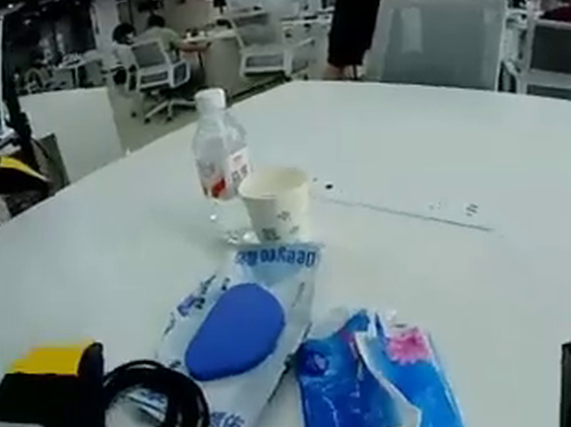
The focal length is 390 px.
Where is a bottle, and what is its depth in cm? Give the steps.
Pixel: (220, 140)
Endpoints: (198, 169), (249, 163)
Span in the image = √((249 − 198)² + (169 − 163)²) = 51 px
True span ≈ 5.8 cm
Depth = focal length × true span / span in the image = 390 × 5.8 / 51 = 44.4 cm
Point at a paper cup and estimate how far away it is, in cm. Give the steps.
Pixel: (273, 194)
Endpoints: (274, 168), (274, 242)
Span in the image = 242 − 168 = 74 px
True span ≈ 8.2 cm
Depth = focal length × true span / span in the image = 390 × 8.2 / 74 = 43.2 cm
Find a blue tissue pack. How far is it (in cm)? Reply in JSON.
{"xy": [374, 389], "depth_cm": 21.2}
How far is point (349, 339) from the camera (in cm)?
28.0
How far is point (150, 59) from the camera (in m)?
3.693
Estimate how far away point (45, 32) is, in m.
4.603
